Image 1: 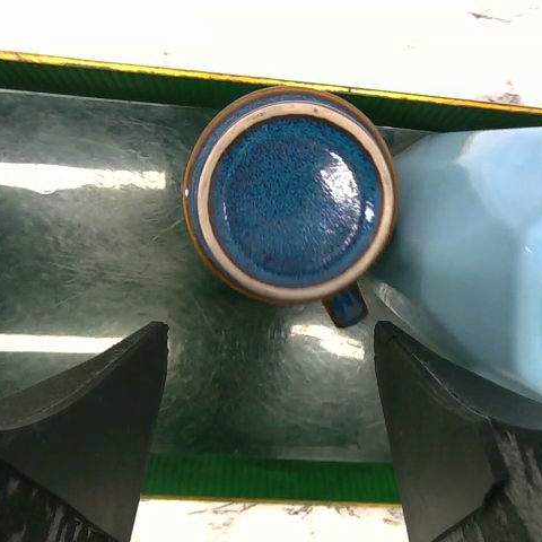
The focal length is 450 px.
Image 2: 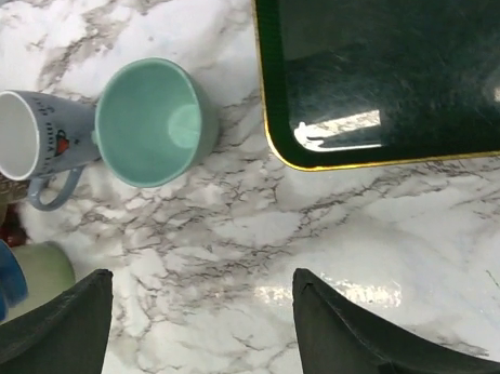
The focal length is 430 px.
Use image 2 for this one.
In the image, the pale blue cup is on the left.
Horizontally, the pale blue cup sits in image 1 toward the right.
